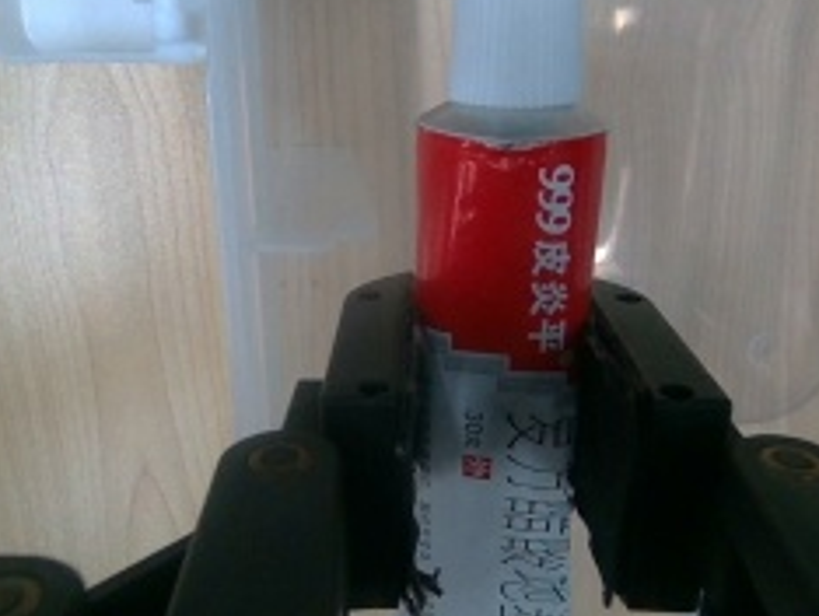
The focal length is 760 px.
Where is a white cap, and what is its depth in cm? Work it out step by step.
Position in the image: (516, 15)
Endpoints: (456, 28), (579, 28)
Span in the image = 579 - 456 = 123 px
True span ≈ 1.4 cm
Depth = focal length · true span / span in the image = 760 · 1.4 / 123 = 8.7 cm
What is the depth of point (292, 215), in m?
0.212
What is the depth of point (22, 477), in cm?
23.0
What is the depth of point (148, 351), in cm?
22.1
